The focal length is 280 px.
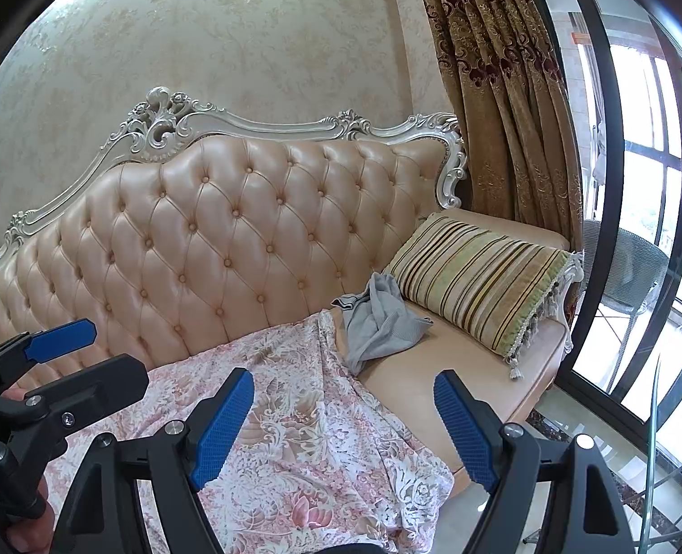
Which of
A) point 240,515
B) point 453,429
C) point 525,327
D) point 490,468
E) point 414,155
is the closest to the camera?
point 490,468

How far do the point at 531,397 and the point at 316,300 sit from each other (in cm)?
69.5

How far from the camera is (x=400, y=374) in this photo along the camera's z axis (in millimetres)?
551

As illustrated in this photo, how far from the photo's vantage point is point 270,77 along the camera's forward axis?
0.848 meters

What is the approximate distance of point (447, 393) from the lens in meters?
0.109

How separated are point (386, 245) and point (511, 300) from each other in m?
0.506

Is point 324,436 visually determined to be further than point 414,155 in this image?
No

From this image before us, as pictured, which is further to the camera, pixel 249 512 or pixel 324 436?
pixel 324 436

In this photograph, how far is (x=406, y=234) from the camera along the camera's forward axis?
988 mm

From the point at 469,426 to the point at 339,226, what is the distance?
83.0 cm

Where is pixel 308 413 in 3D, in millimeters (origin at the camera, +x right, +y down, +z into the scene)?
(-60, 250, 468)

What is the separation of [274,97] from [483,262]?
929mm

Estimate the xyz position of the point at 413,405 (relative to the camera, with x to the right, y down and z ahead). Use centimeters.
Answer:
(13.9, 24.3, 47.7)

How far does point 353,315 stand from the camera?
2.326 feet

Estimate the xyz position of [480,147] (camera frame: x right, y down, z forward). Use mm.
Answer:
(517, -494, 866)

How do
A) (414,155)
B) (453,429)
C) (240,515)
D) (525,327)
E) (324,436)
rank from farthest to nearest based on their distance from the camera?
1. (414,155)
2. (525,327)
3. (324,436)
4. (240,515)
5. (453,429)

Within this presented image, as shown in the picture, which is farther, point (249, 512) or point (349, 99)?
point (349, 99)

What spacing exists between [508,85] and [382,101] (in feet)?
2.027

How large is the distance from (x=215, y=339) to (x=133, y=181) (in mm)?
560

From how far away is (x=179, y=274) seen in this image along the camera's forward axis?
0.692 meters

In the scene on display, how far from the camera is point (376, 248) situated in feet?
3.130

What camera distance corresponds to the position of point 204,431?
7.5 centimetres

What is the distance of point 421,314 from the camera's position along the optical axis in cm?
73.1
